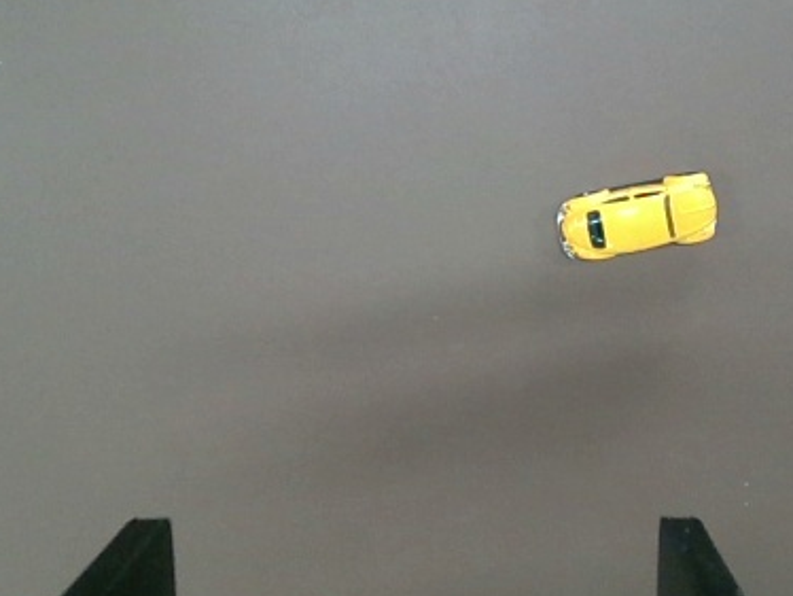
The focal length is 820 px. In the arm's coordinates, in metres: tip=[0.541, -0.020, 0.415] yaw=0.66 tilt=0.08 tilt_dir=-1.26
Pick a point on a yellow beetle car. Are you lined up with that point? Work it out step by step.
Yellow beetle car: pixel (673, 208)
Spot straight below the gripper: (473, 213)
Offset right in the image: about 0.134 m
Offset up in the image: about 0.005 m
Image right, in the arm's axes = (cos(yaw), sin(yaw)) = (cos(0.66), sin(0.66)) = (0.790, 0.613)
Image up, in the arm's axes = (-sin(yaw), cos(yaw)) = (-0.613, 0.790)
Move = offset right * image right + offset up * image up = 0.134 * (0.790, 0.613) + 0.005 * (-0.613, 0.790) = (0.103, 0.086) m
New position = tip + move = (0.541, -0.020) + (0.103, 0.086) = (0.644, 0.066) m
Distance to move = sqrt(0.103^2 + 0.086^2) = 0.134 m
Lined up (within 0.02 m)? 0.134 >= 0.02, so no
